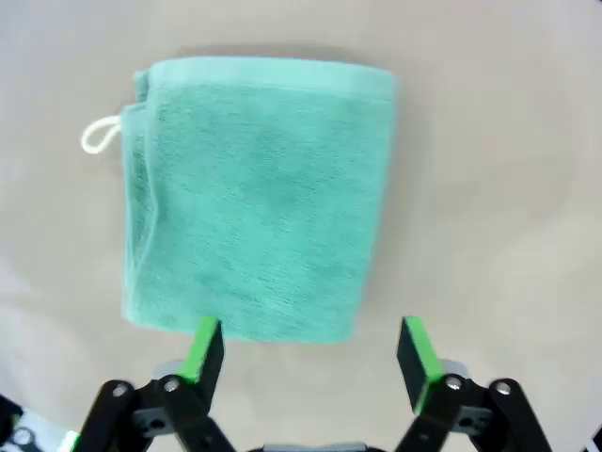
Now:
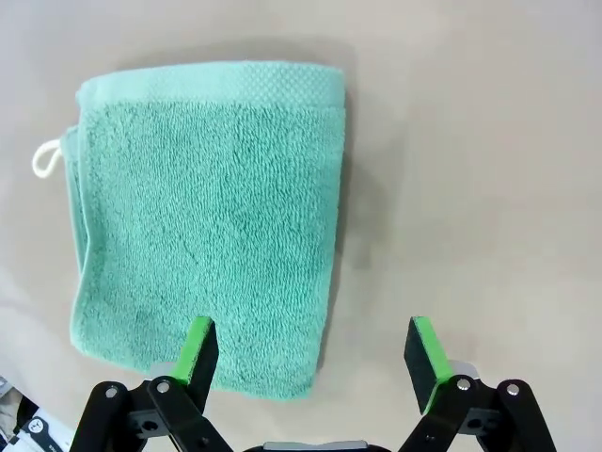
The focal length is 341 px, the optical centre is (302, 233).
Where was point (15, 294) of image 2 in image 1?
[32, 282]
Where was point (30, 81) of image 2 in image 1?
[80, 59]
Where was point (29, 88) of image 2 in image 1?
[79, 65]
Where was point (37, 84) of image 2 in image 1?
[90, 62]
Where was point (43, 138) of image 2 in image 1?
[96, 115]
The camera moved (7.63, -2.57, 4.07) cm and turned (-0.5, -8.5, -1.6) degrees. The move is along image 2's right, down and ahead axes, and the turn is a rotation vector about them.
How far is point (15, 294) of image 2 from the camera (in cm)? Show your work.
In image 1: (32, 282)
Lens distortion: too large to triangulate
Depth by eye ≈ 28.1 cm
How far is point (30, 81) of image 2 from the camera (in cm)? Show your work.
In image 1: (80, 59)
Lens distortion: too large to triangulate
Depth by eye ≈ 19.1 cm
